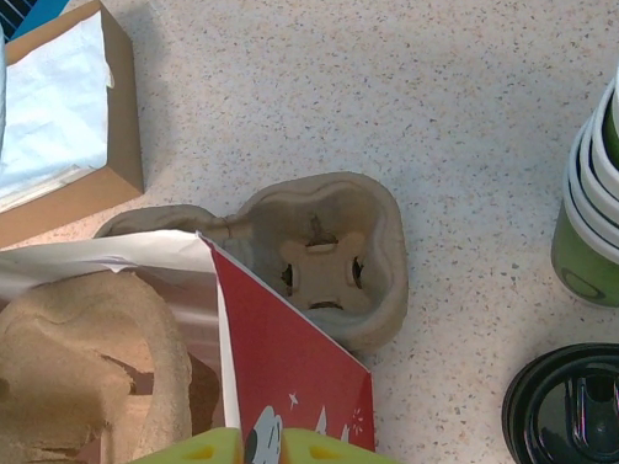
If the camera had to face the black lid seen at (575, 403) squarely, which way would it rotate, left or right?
right
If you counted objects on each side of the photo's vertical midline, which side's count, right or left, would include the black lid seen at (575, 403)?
right
